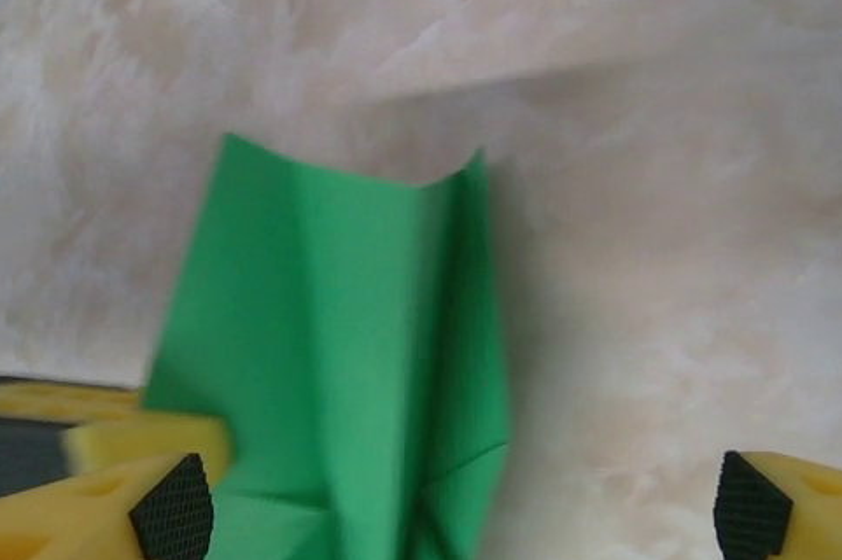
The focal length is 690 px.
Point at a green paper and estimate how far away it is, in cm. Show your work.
Location: (333, 322)
Edges: (147, 387), (505, 387)
Span in the image = 505 − 147 = 358 px
Real span ≈ 9.8 cm
Depth = focal length × real span / span in the image = 690 × 9.8 / 358 = 18.9 cm
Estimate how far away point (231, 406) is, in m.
0.187
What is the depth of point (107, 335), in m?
0.345
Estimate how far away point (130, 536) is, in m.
0.074
